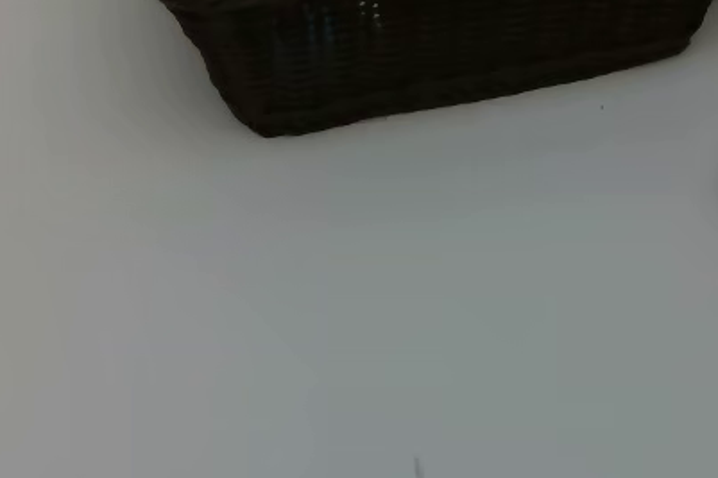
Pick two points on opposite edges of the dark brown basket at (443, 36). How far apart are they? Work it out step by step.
Physical size: about 24.5 cm
Edges: (185, 33), (693, 33)
Apparent size = 693 - 185 = 508 px
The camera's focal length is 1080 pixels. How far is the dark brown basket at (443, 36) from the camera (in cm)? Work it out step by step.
Distance = focal length * physical size / apparent size = 1080 * 24.5 / 508 = 52.1 cm
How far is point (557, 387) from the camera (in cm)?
43.9
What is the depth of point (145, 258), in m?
0.475
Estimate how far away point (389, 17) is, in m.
0.470
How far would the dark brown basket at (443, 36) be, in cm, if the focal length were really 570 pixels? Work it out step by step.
Distance = focal length * physical size / apparent size = 570 * 24.5 / 508 = 27.5 cm
